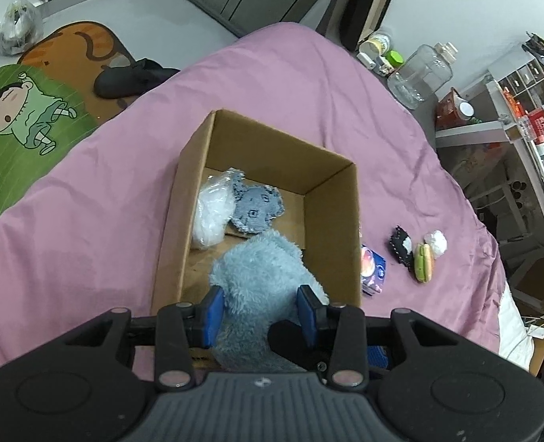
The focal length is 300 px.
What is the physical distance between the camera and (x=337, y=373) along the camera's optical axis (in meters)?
0.06

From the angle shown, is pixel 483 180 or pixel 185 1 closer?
pixel 483 180

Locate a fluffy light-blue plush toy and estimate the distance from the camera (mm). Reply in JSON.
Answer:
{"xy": [261, 275], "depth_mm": 150}

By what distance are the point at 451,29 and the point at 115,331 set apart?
1.18 metres

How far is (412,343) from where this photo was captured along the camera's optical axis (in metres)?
0.07

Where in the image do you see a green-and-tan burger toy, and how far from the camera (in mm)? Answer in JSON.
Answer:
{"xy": [423, 263], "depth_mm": 409}

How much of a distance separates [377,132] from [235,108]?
282 mm

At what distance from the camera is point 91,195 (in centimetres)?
23.9

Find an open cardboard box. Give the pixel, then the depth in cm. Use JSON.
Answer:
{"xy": [334, 202], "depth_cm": 30.8}

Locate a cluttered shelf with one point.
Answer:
(523, 123)

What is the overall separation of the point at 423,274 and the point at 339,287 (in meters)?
0.22

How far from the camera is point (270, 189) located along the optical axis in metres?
0.33

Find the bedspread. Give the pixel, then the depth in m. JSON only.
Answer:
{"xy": [285, 75], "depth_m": 0.431}

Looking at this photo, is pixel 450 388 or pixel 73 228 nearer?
pixel 450 388

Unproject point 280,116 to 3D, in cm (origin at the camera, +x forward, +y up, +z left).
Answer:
(40.0, 14.8, -1.2)

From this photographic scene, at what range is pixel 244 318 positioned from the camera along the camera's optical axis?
0.14 m

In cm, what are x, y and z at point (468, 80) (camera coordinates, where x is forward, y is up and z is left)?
(82.5, 51.8, -72.8)

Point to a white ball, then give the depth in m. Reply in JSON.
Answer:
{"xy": [436, 242], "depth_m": 0.466}

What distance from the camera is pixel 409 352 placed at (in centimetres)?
6.8

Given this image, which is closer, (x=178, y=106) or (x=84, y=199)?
(x=84, y=199)

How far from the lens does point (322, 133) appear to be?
1.411ft

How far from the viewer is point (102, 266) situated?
22.9cm

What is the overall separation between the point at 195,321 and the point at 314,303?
0.162 ft
